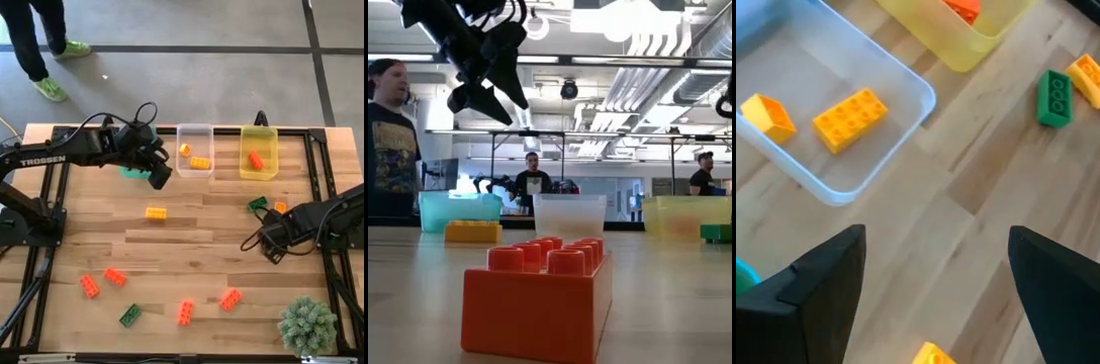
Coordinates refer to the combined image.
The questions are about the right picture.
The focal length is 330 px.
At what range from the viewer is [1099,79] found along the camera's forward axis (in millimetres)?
417

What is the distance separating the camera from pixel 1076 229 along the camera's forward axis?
1.158 ft

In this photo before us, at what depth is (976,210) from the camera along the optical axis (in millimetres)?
327

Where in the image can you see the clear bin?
[806, 96]

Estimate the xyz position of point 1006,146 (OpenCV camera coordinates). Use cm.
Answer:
(9.8, -4.0, 36.5)

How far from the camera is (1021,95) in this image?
399mm

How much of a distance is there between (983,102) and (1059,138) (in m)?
0.102

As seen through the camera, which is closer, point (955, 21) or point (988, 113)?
point (955, 21)

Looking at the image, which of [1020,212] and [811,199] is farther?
[1020,212]

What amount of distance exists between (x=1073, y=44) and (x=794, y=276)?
50.9cm

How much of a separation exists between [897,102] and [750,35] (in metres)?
0.151

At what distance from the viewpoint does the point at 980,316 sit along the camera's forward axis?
291 mm

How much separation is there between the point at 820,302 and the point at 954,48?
1.122 ft

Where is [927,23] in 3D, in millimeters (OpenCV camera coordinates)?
(11, -172, 356)

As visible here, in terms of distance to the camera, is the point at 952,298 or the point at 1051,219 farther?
the point at 1051,219

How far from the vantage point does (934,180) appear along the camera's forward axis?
325mm

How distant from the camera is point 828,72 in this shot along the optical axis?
33.1 centimetres

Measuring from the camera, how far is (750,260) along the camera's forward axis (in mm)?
255
